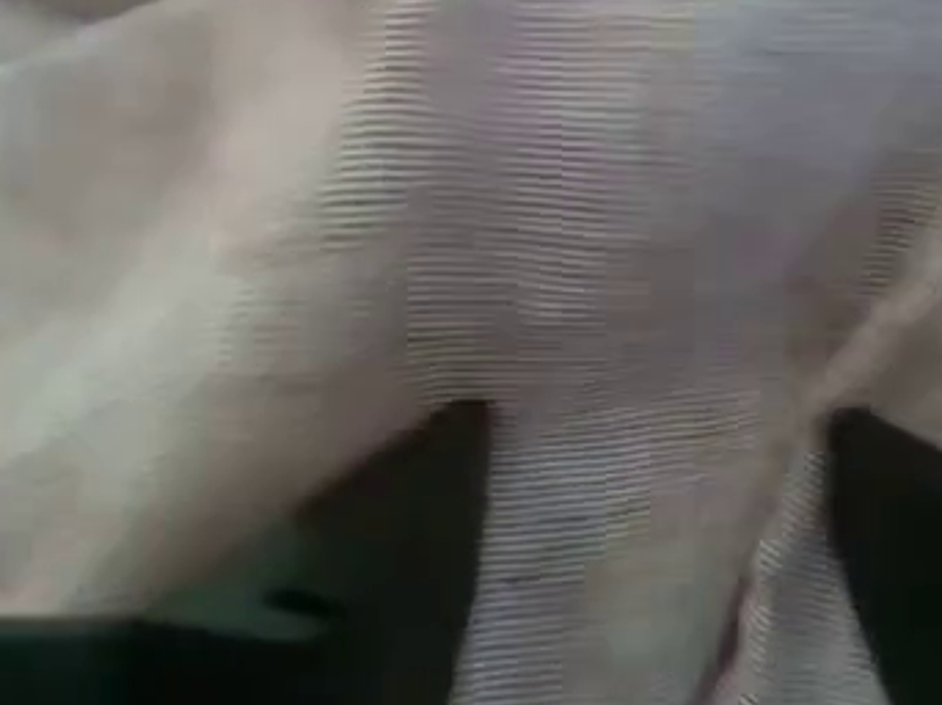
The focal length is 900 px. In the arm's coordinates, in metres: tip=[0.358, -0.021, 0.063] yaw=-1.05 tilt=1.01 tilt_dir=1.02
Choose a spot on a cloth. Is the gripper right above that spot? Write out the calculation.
Cloth: pixel (676, 119)
Going straight down, the gripper lands at: (648, 441)
Offset right in the picture ~ 0.016 m
Offset up in the picture ~ 0.029 m
Picture right, in the arm's axes = (cos(yaw), sin(yaw)) = (cos(-1.05), sin(-1.05)) = (0.498, -0.867)
Picture up, in the arm's axes = (-sin(yaw), cos(yaw)) = (0.867, 0.498)
Move = offset right * picture right + offset up * picture up = 0.016 * (0.498, -0.867) + 0.029 * (0.867, 0.498) = (0.033, 0.001) m
Goal = tip + move = (0.358, -0.021) + (0.033, 0.001) = (0.391, -0.020) m
Length of the move = sqrt(0.033**2 + 0.001**2) = 0.033 m
Lined up (within 0.02 m)? 0.033 >= 0.02, so no
